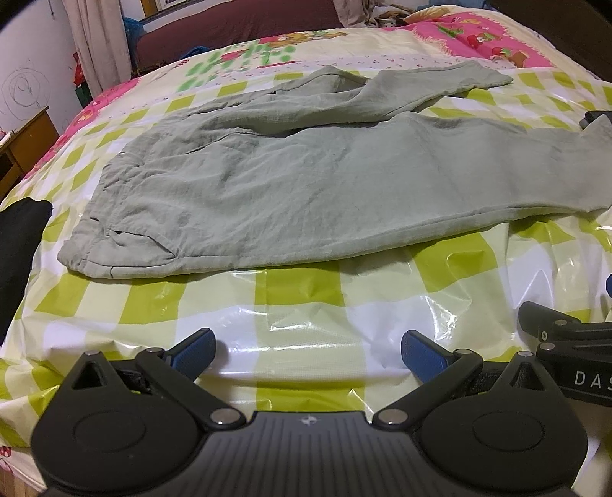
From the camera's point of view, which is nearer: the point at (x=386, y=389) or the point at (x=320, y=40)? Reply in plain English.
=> The point at (x=386, y=389) is in front.
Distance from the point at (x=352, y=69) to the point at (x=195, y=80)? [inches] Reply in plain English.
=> 15.9 in or so.
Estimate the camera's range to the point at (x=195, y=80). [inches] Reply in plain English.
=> Somewhere near 23.0 in.
